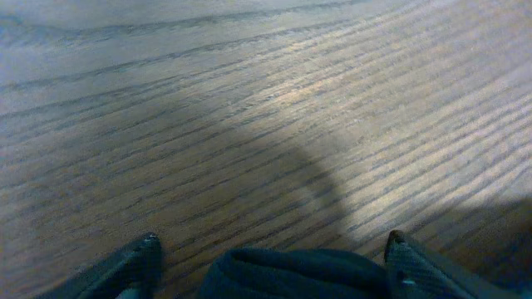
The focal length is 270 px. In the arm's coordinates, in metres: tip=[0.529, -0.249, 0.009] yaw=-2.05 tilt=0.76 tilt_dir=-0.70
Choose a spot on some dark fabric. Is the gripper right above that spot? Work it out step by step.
Dark fabric: at (253, 273)
Spot straight below the gripper: (259, 243)
Gap right in the picture ≈ -0.004 m
Gap up in the picture ≈ -0.010 m
Picture right, in the arm's axes = (cos(yaw), sin(yaw)) = (cos(-2.05), sin(-2.05)) = (-0.461, -0.887)
Picture up, in the arm's axes = (-sin(yaw), cos(yaw)) = (0.887, -0.461)
Move = gap right × picture right + gap up × picture up = -0.004 × (-0.461, -0.887) + (-0.010) × (0.887, -0.461) = (-0.007, 0.008) m
Goal = tip + move = (0.529, -0.249) + (-0.007, 0.008) = (0.522, -0.241) m
Length of the move = √((-0.007)² + 0.008²) = 0.011 m
Lined up (within 0.02 m)? 0.011 < 0.02, so yes
